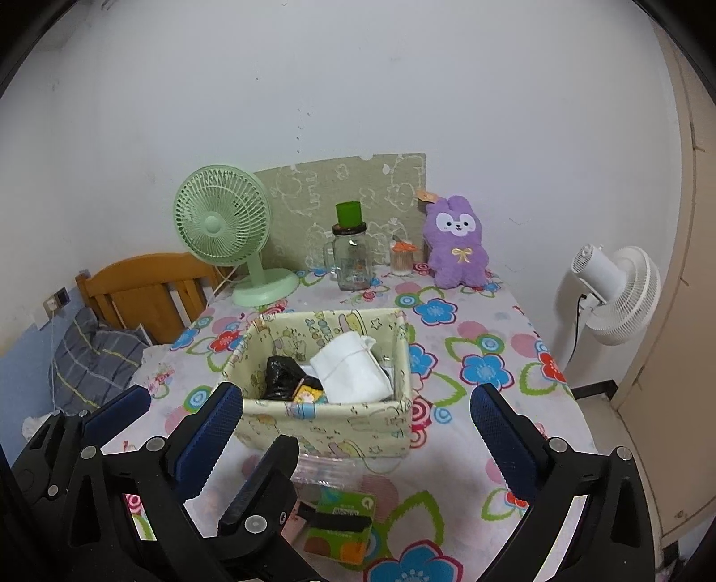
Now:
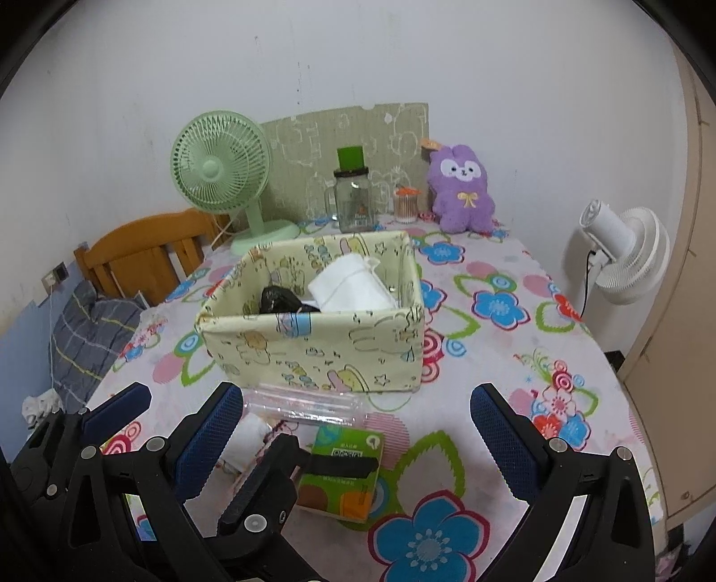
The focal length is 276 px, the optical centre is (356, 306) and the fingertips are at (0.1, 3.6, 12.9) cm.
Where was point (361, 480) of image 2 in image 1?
[357, 533]
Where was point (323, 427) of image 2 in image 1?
[326, 490]
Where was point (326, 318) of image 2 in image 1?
[328, 409]
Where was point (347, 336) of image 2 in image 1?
[346, 421]
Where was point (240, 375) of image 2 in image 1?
[251, 441]
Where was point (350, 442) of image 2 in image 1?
[348, 503]
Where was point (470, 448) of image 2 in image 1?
[450, 504]
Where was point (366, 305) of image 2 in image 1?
[362, 385]
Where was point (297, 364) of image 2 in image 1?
[302, 437]
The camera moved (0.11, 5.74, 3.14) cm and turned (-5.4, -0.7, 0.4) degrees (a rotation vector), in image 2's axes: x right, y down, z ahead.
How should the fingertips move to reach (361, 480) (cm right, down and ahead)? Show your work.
In image 1: (357, 533)
Lens distortion: too large to triangulate
Depth by eye ≈ 16.7 cm
Right of the camera ≈ 0.4 cm
Down from the camera ≈ 12.2 cm
Offset = (right, down, depth) - fingertips = (0.4, 12.2, 16.7) - (0.1, 3.6, 12.9) = (0.3, 8.6, 3.8) cm
If I closed now, would that point be between the fingertips? no
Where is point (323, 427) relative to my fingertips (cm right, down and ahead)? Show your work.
In image 1: (326, 490)
Lens distortion: too large to triangulate
Depth by eye ≈ 20.7 cm
Right of the camera ≈ -2.6 cm
Down from the camera ≈ 9.8 cm
Offset = (right, down, depth) - fingertips = (-2.6, 9.8, 20.7) - (0.1, 3.6, 12.9) = (-2.7, 6.2, 7.8) cm
If I closed now, would that point be between the fingertips? no
